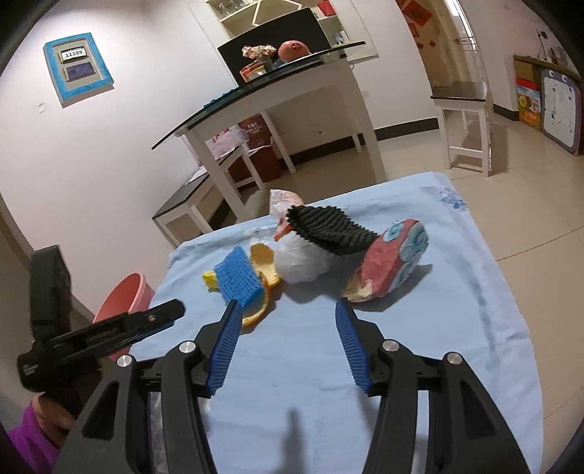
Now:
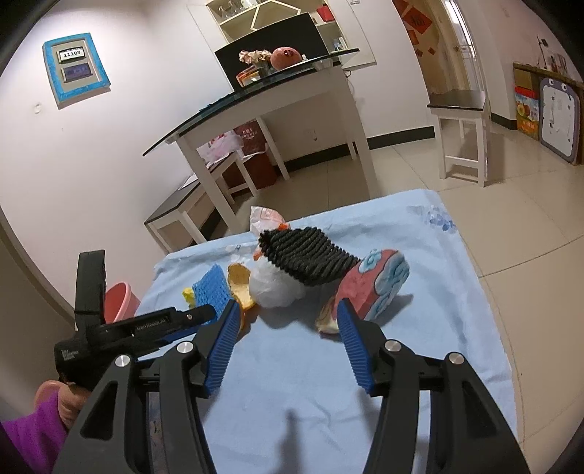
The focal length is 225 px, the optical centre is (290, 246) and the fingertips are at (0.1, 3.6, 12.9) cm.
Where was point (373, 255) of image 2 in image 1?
[395, 225]
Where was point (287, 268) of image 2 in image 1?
[317, 239]
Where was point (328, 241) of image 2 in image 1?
[348, 219]
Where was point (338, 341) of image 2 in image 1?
[367, 310]
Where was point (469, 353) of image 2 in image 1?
[489, 313]
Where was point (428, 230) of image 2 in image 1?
[441, 207]
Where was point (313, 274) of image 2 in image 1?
[342, 243]
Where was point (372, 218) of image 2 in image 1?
[388, 198]
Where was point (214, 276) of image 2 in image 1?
[237, 256]
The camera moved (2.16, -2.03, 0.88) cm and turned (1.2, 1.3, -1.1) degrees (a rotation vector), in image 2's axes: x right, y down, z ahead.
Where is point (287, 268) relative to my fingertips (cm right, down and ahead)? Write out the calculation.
In image 1: (317, 239)
Lens distortion: small
Without the rotation = (317, 239) rotated by (-1.2, -1.3, 1.1) degrees = (312, 244)
Disparity in x = 312 - 287 = 25 px
Pixels from centre = 312 - 290 = 22 px
Depth = (focal length * move right - pixels from centre * move ahead) / disparity = (225 * 2.16 - 22 * 0.88) / 25 = (486 - 19.36) / 25 = 466.64 / 25 = 18.7 cm
Right of the camera = (x - centre x) * depth / focal length = (287 - 290) * 18.7 / 225 = -0.2 cm
Down from the camera = (y - centre y) * depth / focal length = (268 - 246) * 18.7 / 225 = 1.8 cm
Offset = (right, down, depth) - fingertips = (-0.2, 1.8, 18.7) - (0.1, 3.6, 12.9) = (-0.3, -1.8, 5.8) cm
Would the fingertips close on that exact spot? no
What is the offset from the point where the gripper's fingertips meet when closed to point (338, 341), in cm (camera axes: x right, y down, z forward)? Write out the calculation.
In image 1: (367, 310)
Lens distortion: too large to triangulate
Estimated depth ≈ 18.6 cm
Right of the camera ≈ 4.3 cm
Down from the camera ≈ 8.5 cm
Offset = (right, down, depth) - fingertips = (4.3, 8.5, 18.6) - (0.1, 3.6, 12.9) = (4.2, 4.9, 5.7) cm
Would the fingertips close on that exact spot? no
